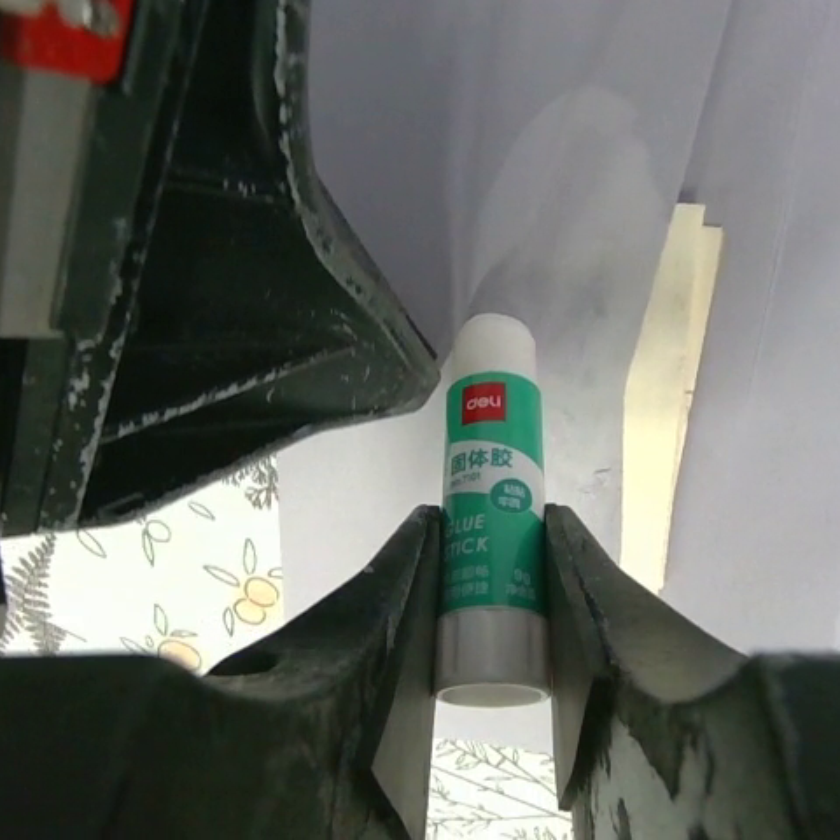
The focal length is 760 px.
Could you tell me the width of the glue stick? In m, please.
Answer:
0.018 meters.
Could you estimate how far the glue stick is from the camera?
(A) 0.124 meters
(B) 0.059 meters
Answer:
A
